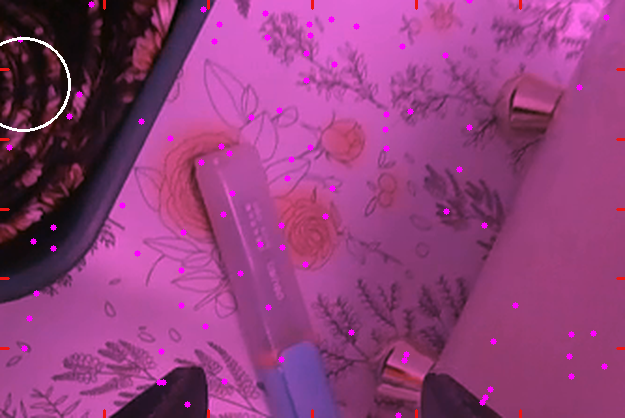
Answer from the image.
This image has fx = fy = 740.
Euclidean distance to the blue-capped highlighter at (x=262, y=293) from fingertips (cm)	11
